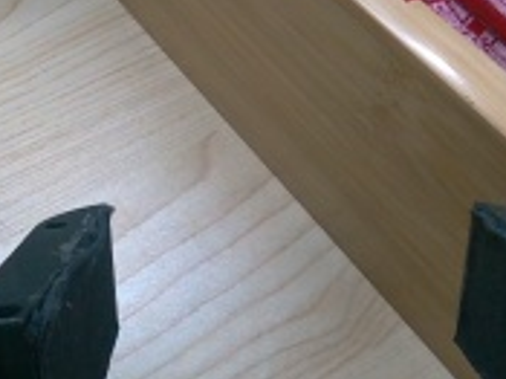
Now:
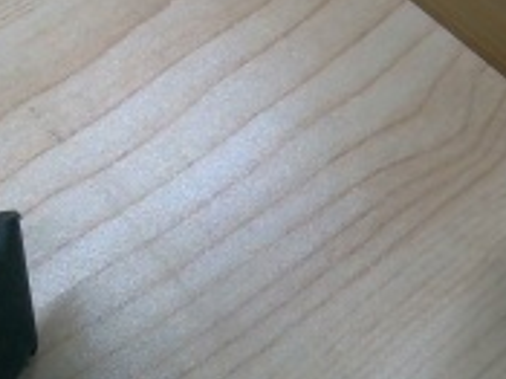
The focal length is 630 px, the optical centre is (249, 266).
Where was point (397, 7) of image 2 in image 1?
[309, 229]
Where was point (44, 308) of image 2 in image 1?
out of view
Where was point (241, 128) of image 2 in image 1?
[193, 312]
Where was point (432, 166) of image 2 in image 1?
[317, 349]
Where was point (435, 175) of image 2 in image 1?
[318, 355]
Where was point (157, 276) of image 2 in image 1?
out of view
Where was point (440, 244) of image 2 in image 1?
out of view
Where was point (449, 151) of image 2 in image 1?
[330, 339]
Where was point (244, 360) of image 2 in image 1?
out of view
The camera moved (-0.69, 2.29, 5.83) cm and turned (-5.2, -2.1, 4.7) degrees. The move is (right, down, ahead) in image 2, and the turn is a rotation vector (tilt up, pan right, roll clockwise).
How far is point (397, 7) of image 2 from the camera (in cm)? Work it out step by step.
Match in image 1: (309, 229)
Lens distortion: small
With the camera's turn undone = (309, 229) rotated by (5.2, 2.1, -4.7) degrees = (327, 165)
Shift in y = 165 - 7 = 158 px
Pixels from centre = 165 - 266 = -101 px
Depth = (focal length × move down - pixels from centre × move ahead) / shift = (630 × 2.29 - (-101) × 5.83) / 158 = (1442.7 - (-588.83)) / 158 = 2031.53 / 158 = 12.9 cm
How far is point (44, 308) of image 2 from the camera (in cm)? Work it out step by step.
Match in image 1: out of view, so can't triangulate
Depth ≈ 10.1 cm
